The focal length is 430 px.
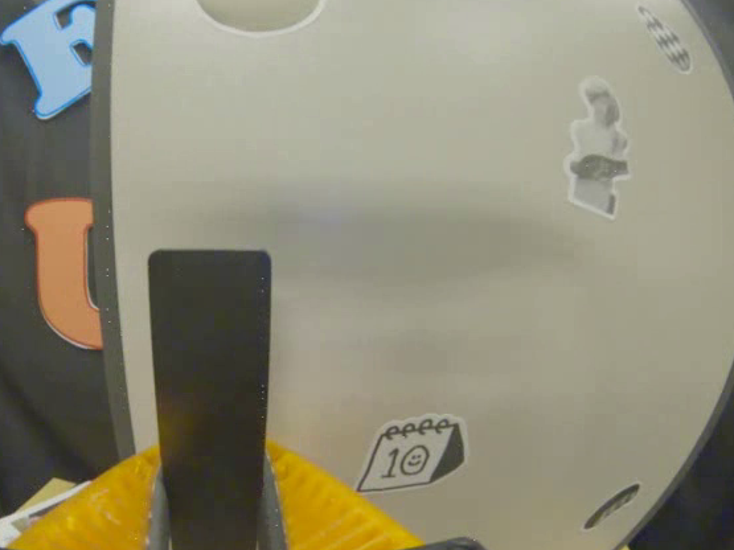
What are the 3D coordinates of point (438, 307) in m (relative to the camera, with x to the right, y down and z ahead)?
(0.024, 0.012, 0.141)

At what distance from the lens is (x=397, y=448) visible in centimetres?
14.8

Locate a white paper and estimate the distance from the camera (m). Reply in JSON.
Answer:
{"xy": [8, 524], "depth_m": 0.349}

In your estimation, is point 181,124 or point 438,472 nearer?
point 181,124

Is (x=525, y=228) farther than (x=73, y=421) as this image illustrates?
No

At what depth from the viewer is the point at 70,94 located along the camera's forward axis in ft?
2.00

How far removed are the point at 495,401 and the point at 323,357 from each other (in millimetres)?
70

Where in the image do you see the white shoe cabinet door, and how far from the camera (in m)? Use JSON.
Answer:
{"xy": [431, 238], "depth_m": 0.137}

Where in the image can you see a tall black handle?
(210, 395)

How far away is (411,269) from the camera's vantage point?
13.7 centimetres

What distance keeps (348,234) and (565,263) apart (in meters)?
0.08

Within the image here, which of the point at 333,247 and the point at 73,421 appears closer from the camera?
the point at 333,247

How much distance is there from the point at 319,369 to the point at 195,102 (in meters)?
0.11

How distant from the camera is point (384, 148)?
5.18 inches

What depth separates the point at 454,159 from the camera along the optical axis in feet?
0.45

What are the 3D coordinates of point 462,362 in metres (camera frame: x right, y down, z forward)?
(0.034, 0.033, 0.146)

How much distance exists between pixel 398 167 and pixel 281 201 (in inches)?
1.54

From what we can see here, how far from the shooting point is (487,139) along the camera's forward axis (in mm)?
137

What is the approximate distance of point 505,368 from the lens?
151 mm

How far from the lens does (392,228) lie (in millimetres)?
135
